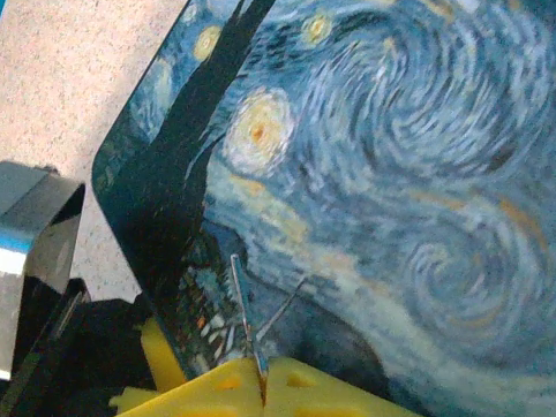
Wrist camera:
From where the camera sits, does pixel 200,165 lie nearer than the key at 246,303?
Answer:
no
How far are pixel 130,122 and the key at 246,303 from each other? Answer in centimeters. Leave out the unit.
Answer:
8.3
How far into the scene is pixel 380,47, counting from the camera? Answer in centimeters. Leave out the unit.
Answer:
10.1
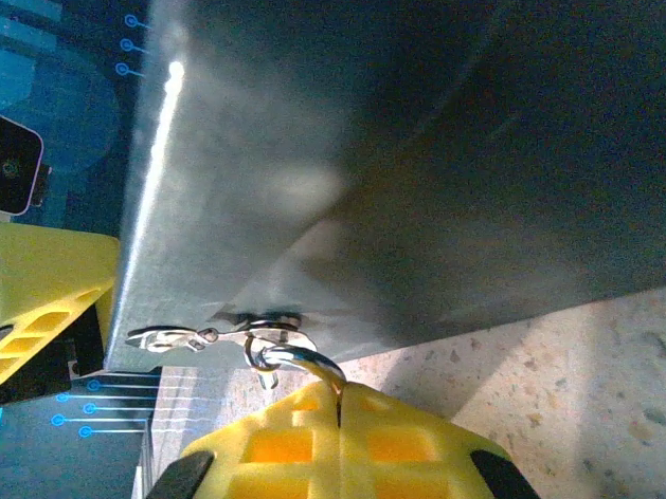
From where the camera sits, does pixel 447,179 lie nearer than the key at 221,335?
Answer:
yes
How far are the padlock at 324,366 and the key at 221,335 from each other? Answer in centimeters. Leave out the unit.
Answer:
3.0
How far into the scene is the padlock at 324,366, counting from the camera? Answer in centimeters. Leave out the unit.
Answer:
8.8
